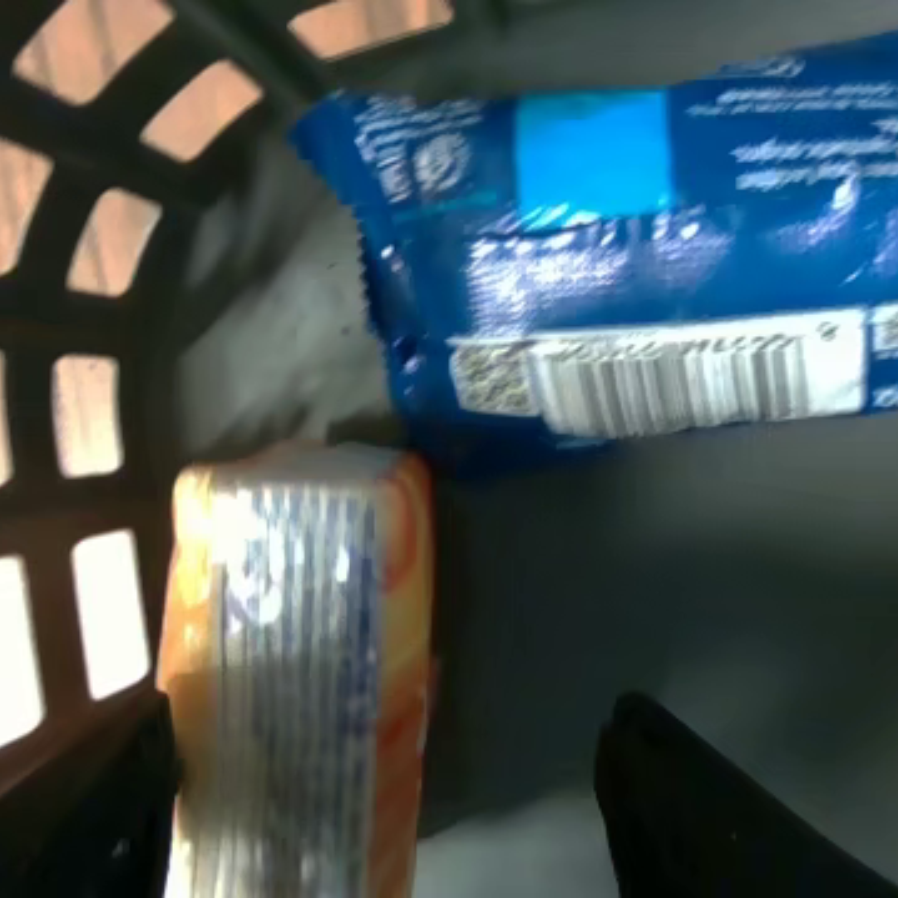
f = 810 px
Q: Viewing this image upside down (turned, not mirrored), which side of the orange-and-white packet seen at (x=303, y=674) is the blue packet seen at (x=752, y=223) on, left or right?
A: left
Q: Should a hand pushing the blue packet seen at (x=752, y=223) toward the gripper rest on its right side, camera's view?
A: yes
